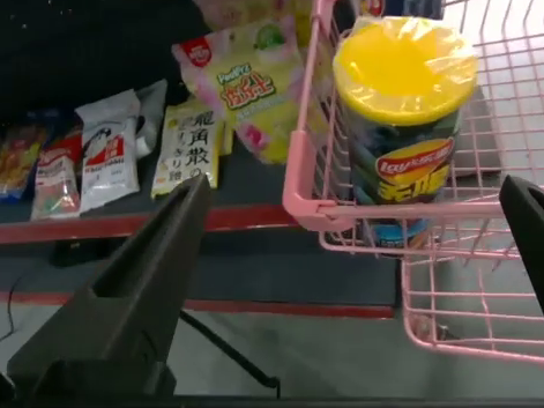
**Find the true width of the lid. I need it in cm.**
6.8

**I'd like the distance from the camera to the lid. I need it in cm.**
18.2

